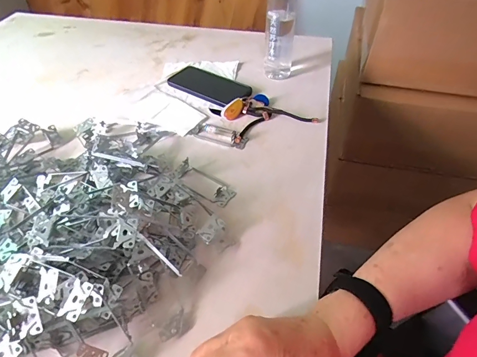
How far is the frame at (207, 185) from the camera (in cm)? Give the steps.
Edge pixels: (183, 162), (234, 196)
True size ≈ 9.1 cm
Size in the image = √((234 − 183)² + (196 − 162)²) = 61 px
Focal length ≈ 330 px
Depth = focal length × true size ÷ size in the image = 330 × 9.1 ÷ 61 = 49.2 cm
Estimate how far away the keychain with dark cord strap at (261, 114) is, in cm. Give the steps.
Edge pixels: (233, 142), (321, 120)
True size ≈ 16.3 cm
Size in the image = √((321 − 233)² + (142 − 120)²) = 91 px
Depth = focal length × true size ÷ size in the image = 330 × 16.3 ÷ 91 = 59.1 cm
